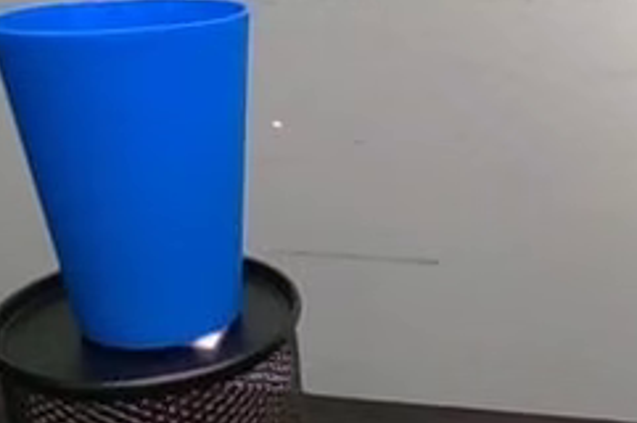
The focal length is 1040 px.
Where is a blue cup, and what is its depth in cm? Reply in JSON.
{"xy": [125, 91], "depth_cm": 23.0}
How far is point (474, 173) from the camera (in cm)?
66.3
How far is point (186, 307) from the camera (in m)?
0.261
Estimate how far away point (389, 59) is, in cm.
64.2
